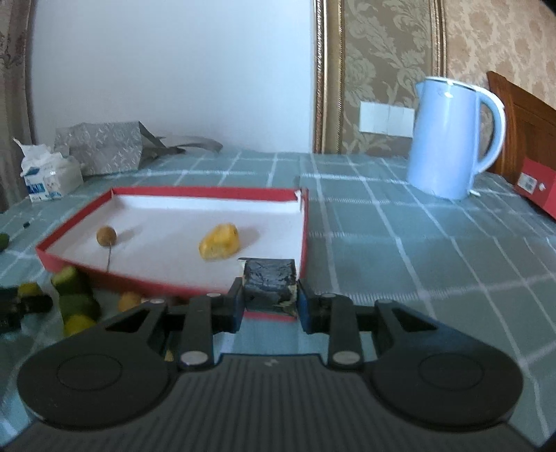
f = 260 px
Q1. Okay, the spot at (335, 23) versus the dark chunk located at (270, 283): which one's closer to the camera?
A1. The dark chunk located at (270, 283), it seems.

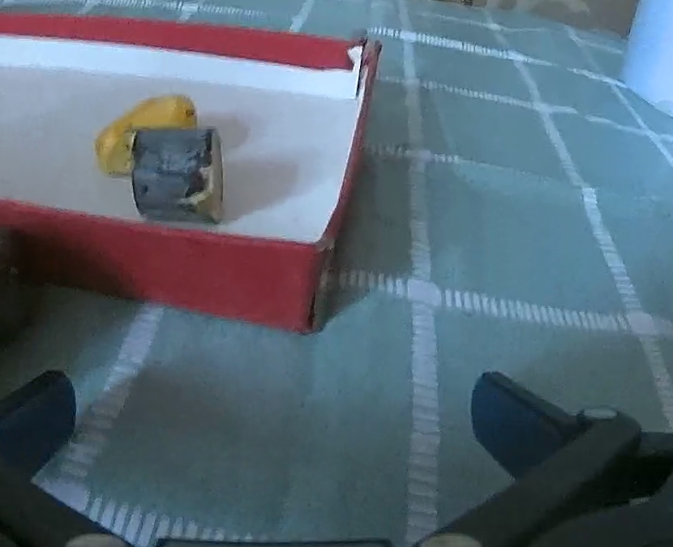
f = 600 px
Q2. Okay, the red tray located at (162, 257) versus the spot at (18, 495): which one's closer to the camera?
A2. The spot at (18, 495), it seems.

